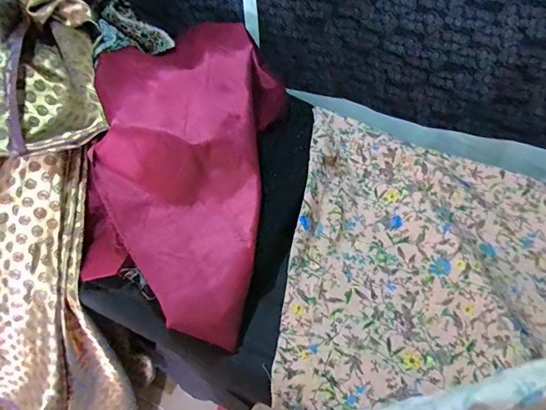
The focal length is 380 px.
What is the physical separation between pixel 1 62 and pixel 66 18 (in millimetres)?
122

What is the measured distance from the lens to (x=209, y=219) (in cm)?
51.6

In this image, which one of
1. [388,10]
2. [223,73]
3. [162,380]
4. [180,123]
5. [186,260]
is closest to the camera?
[186,260]

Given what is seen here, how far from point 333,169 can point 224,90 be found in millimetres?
223

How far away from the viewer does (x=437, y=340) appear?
0.467 metres

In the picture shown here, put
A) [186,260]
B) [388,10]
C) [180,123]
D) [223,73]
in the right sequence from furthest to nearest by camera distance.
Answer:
[388,10] > [223,73] > [180,123] > [186,260]

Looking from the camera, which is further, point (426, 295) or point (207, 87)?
point (207, 87)

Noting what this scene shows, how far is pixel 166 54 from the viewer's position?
609 mm

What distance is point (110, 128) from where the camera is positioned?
506 millimetres

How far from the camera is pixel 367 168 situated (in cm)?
68.1

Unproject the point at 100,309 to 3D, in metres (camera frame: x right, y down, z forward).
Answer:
(-0.248, 0.151, 0.551)

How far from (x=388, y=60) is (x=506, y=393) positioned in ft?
2.209

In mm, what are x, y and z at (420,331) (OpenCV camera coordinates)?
(185, 158, 480)

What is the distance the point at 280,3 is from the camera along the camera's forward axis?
0.809 m

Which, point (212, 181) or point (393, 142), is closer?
point (212, 181)

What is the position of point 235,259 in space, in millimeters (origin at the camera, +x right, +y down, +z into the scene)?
(-49, 72, 504)

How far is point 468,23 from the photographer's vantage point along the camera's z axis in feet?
2.230

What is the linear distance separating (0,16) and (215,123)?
0.344 meters

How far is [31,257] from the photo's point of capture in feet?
1.741

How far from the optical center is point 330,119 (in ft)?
2.338

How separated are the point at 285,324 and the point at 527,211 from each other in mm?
429

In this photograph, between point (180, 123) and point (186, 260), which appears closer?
point (186, 260)

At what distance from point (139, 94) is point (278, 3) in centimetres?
43.1
